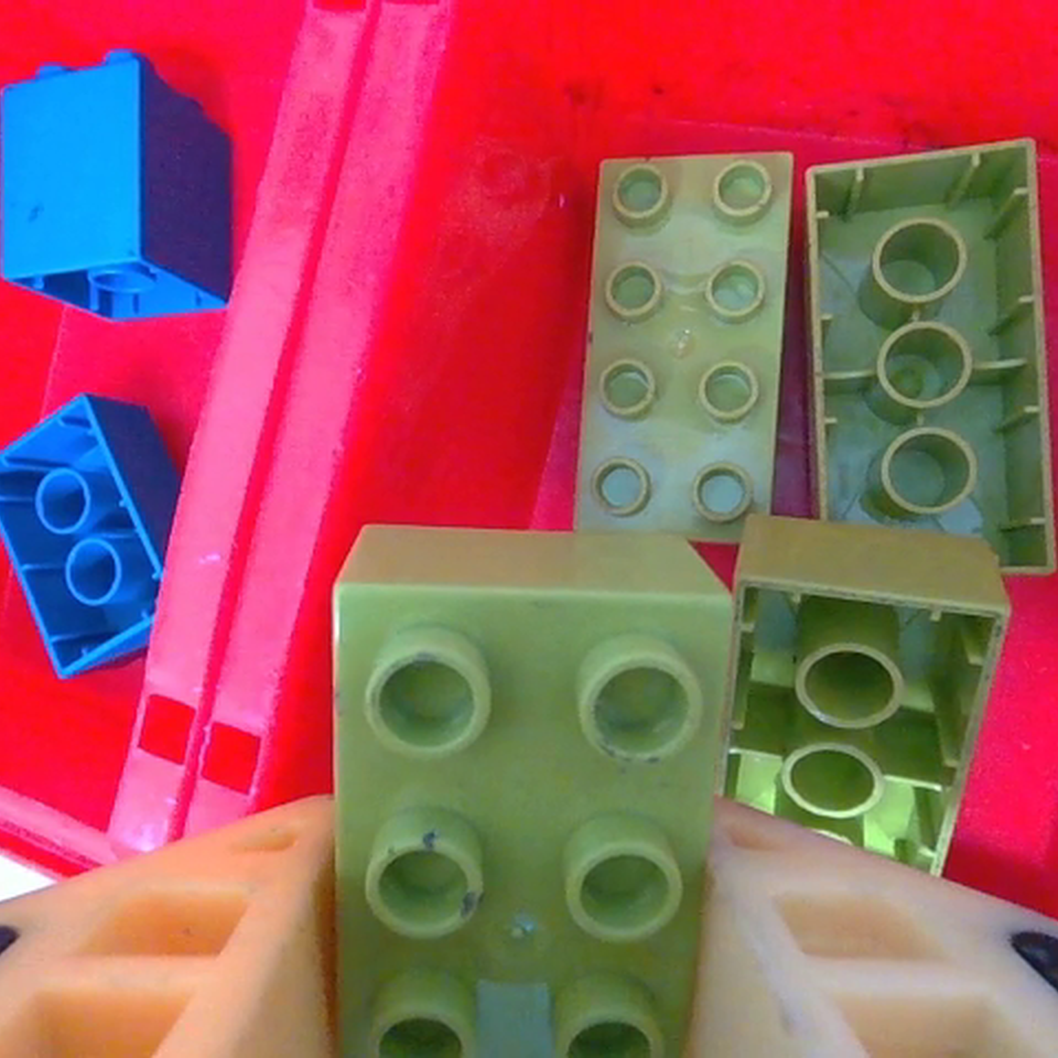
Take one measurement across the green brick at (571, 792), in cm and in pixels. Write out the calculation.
Physical size ≈ 3.1 cm
Endpoints: (338, 792), (710, 792)
Apparent size = 710 - 338 = 372 px
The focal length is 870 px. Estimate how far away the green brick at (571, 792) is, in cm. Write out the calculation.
Depth = focal length × physical size / apparent size = 870 × 3.1 / 372 = 7.2 cm
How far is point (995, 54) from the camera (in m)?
0.127
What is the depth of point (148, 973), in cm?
5.9
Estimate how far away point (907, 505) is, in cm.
12.9
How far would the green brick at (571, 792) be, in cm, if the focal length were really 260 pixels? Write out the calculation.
Depth = focal length × physical size / apparent size = 260 × 3.1 / 372 = 2.2 cm
